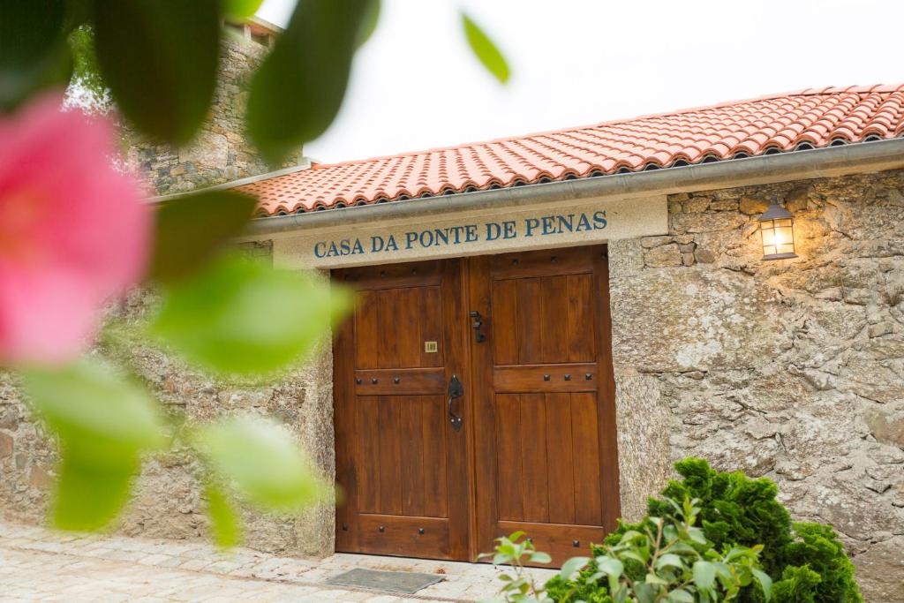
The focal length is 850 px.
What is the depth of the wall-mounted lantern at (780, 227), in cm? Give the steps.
Edges: (774, 201), (780, 259)
Actual size ≈ 33.6 cm
Size in the image = √((780 − 774)² + (259 − 201)²) = 58 px
Distance = focal length × actual size ÷ size in the image = 850 × 33.6 ÷ 58 = 492.4 cm
